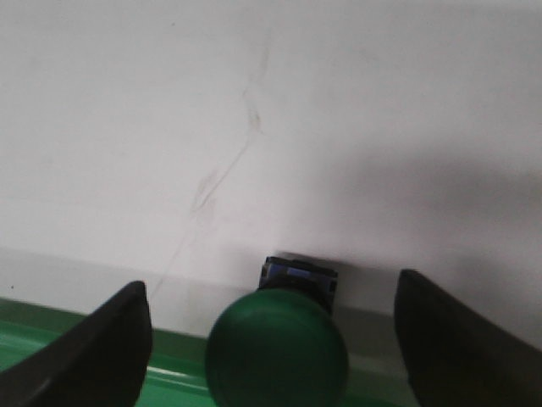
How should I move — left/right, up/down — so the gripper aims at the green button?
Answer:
1 mm left, 8 mm down.
